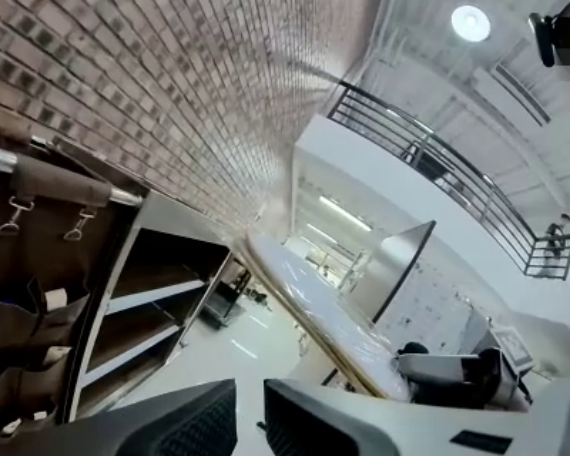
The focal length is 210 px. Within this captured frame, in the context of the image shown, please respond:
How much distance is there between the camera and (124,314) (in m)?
0.776

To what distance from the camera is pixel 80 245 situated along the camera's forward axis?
26.5 centimetres

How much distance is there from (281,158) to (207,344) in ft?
7.999

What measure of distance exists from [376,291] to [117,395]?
171.5 cm

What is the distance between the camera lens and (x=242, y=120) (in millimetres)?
1513

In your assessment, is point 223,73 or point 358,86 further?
point 358,86

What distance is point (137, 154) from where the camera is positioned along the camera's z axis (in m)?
0.819

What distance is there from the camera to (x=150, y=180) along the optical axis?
973mm

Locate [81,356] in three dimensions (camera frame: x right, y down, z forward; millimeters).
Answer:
(-464, 281, 301)

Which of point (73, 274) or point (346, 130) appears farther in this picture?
point (346, 130)

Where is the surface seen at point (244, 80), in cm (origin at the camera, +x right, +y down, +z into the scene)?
(-22.4, -94.2, 125.4)

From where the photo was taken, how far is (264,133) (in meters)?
1.972

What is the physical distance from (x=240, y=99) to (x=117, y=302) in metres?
1.384

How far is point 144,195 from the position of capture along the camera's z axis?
1.157ft

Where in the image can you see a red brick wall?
(183,66)

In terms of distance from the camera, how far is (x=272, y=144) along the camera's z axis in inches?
91.63

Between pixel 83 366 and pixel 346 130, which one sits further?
pixel 346 130

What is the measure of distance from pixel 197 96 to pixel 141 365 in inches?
58.61
